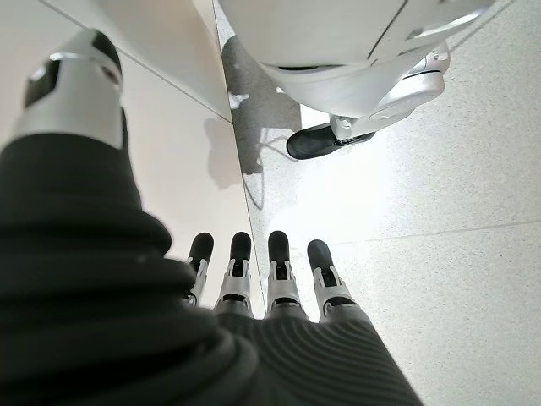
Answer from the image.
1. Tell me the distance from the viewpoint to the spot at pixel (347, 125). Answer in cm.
Measured from the camera, the spot at pixel (347, 125) is 33.0 cm away.
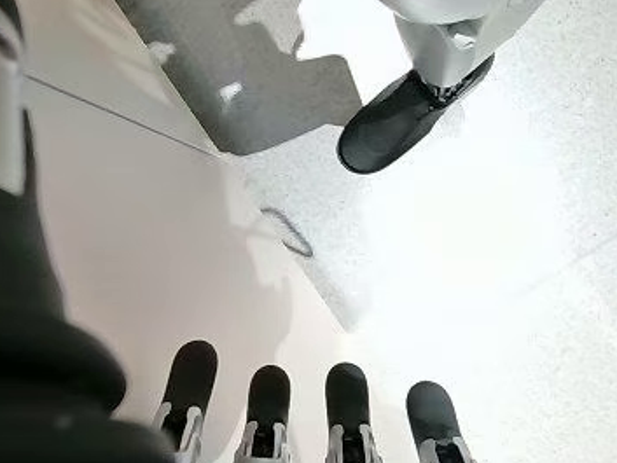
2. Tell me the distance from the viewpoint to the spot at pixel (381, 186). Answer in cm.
Measured from the camera, the spot at pixel (381, 186) is 57.5 cm away.
